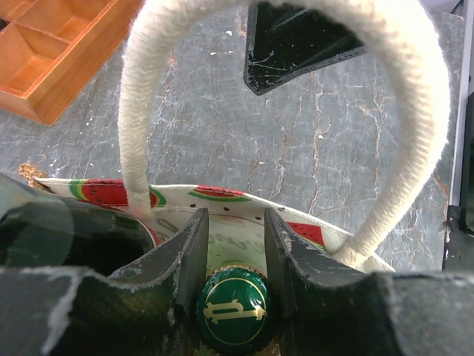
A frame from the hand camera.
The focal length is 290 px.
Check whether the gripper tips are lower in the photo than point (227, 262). No.
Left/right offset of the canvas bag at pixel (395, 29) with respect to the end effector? I'd say 3.3 centimetres right.
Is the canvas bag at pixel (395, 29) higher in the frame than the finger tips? Yes.
